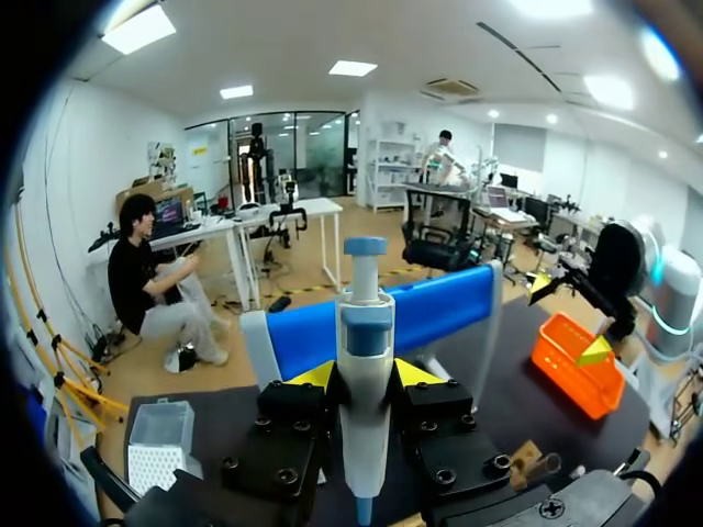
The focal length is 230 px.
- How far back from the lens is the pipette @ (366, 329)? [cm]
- Looks like 8.5 cm.
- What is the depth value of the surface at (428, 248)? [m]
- It's roughly 1.574 m from the lens.
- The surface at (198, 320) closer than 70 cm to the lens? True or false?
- False
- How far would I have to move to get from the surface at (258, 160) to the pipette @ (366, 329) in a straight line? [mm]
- My estimate is 2976 mm.
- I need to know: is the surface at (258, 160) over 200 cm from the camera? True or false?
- True
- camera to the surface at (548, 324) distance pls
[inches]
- 16.7 in, roughly.
